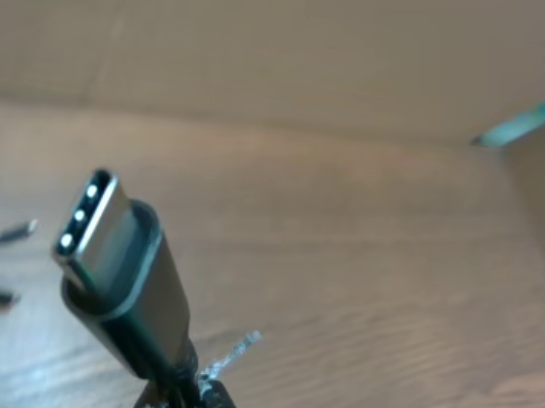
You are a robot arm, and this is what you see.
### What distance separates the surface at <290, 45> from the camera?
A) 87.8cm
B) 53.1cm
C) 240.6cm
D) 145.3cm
B

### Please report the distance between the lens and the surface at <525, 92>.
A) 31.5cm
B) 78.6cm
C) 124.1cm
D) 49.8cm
B

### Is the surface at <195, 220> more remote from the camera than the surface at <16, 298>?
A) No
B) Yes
B

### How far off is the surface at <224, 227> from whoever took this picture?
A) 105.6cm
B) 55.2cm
B

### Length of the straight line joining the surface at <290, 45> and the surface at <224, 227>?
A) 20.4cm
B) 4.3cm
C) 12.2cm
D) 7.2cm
A

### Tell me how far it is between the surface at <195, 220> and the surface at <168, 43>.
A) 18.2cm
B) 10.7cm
A

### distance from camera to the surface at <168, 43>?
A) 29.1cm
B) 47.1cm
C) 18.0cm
B

